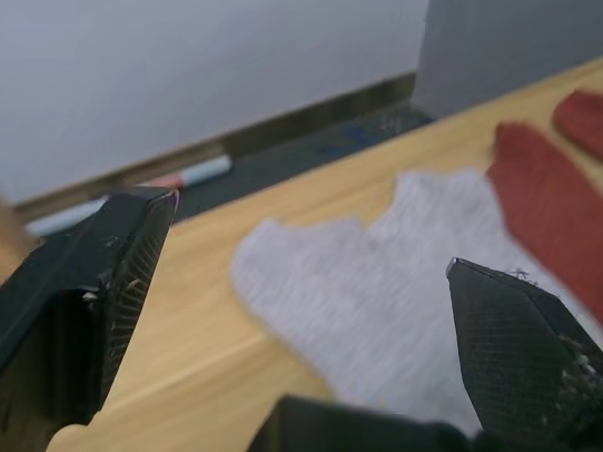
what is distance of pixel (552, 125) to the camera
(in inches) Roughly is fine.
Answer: 13 inches
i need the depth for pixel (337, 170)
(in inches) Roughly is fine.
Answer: 13 inches
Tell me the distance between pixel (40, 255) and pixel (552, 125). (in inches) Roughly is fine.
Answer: 14 inches
